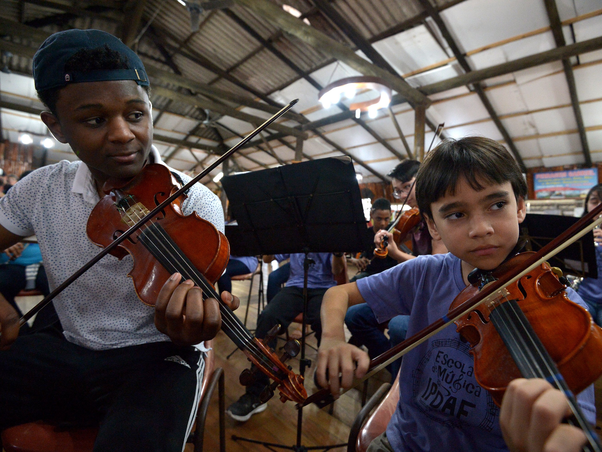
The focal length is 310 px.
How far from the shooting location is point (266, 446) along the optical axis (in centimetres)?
190

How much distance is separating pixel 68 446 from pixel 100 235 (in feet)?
2.03

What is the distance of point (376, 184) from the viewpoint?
12321 millimetres

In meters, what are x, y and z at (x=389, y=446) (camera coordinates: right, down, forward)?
(0.29, 0.71, 1.00)

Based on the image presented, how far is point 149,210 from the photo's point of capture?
3.45ft

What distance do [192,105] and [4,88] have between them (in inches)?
197

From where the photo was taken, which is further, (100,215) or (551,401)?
(100,215)

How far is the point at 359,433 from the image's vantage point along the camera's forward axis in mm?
1102

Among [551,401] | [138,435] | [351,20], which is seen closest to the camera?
[551,401]

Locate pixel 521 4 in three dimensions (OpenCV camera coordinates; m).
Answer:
(3.37, -3.38, 4.62)

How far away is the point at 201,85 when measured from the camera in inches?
286

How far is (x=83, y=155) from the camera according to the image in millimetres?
1055

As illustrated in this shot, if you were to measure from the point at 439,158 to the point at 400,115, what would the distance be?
27.4 feet

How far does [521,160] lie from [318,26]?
687 centimetres

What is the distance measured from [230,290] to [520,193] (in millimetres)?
3924

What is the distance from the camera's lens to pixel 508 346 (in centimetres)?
68

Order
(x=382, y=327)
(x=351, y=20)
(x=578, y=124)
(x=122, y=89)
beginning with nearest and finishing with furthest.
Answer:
1. (x=122, y=89)
2. (x=382, y=327)
3. (x=351, y=20)
4. (x=578, y=124)

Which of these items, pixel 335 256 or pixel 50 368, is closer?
pixel 50 368

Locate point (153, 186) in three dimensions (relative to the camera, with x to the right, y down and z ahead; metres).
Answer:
(-0.49, -0.13, 1.08)

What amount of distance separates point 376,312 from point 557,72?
24.4ft

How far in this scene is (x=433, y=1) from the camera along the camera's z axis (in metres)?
4.99

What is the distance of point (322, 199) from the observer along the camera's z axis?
186cm
